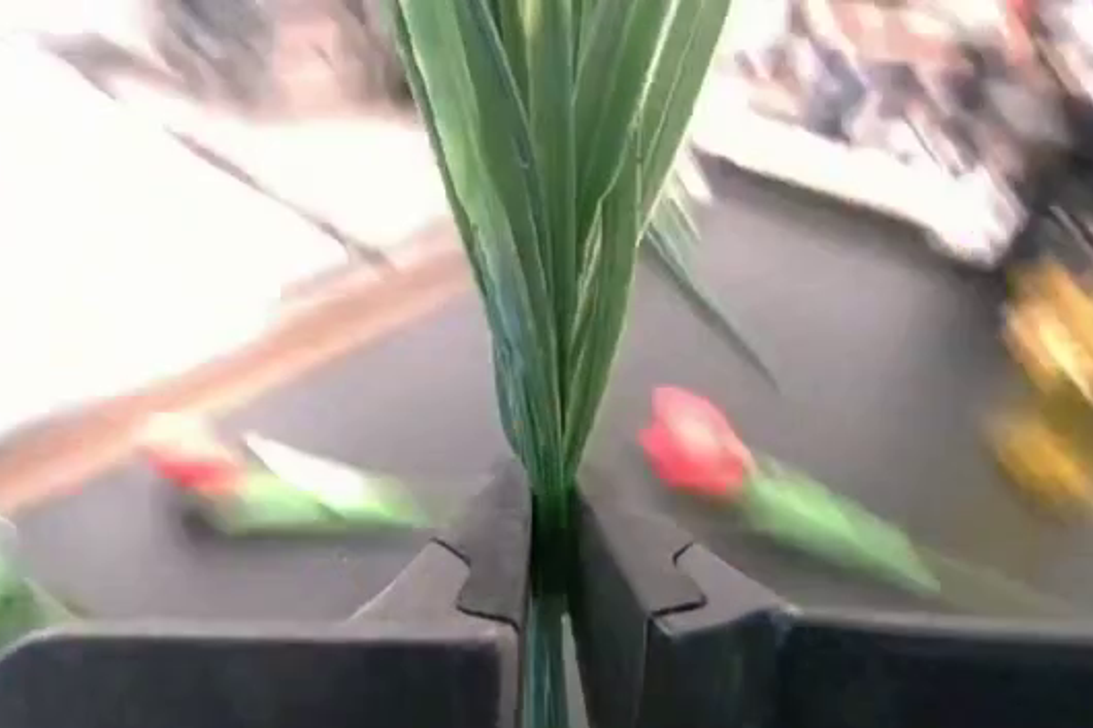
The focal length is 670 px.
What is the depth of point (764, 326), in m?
0.566
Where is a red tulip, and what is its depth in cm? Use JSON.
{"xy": [696, 450], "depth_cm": 42.8}
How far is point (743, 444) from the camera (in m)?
0.450
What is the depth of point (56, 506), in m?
0.376
